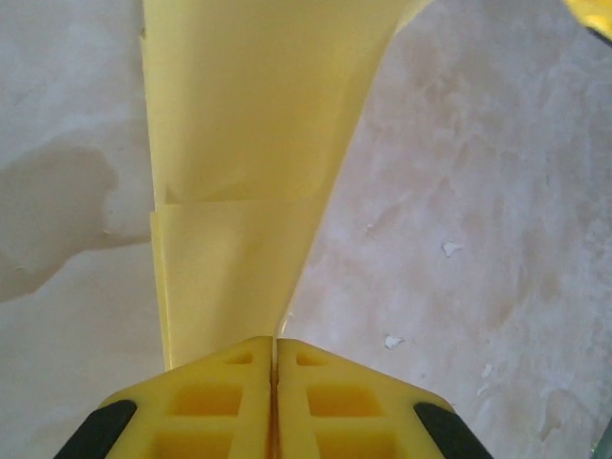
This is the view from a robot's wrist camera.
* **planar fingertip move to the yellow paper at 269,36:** left 0.2 centimetres / up 6.2 centimetres
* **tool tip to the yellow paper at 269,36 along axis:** 6.4 centimetres
